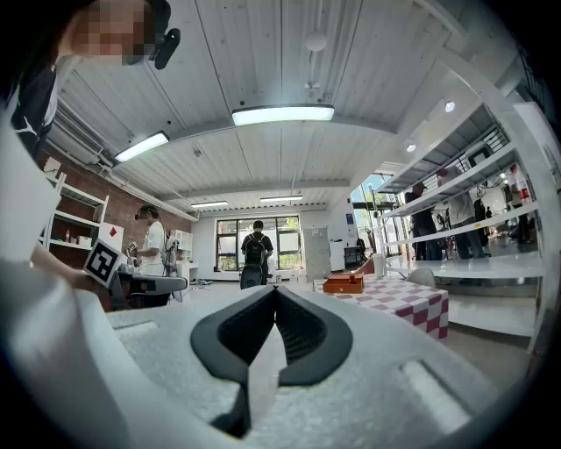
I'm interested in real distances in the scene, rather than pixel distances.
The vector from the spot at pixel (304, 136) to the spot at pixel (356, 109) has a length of 93 cm.
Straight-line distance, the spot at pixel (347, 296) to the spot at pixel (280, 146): 242 cm.
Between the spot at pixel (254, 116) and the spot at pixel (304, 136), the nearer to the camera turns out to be the spot at pixel (254, 116).
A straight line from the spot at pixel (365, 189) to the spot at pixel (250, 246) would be 635 cm long.
